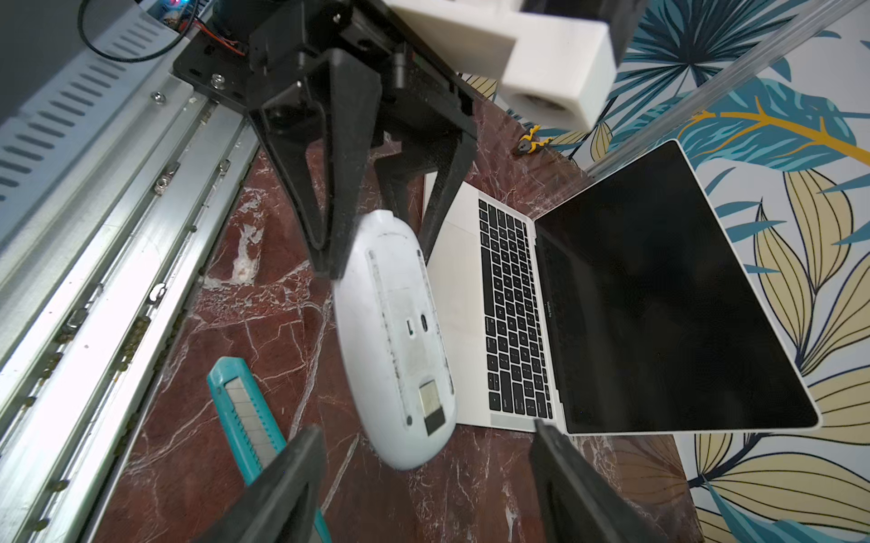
[request] Determine the left-right offset of the white mouse from the fingertips. In cm, please.
[reply] left by 1.7 cm
[request] fingertips to the white mouse, forward component along the approach axis only?
(1) 2.4 cm
(2) 11.7 cm
(3) 7.0 cm
(4) 4.1 cm
[reply] 4
[request] In the camera on the hand, the white mouse is how much up or down from the gripper center line? In cm, please.
[reply] up by 0.2 cm
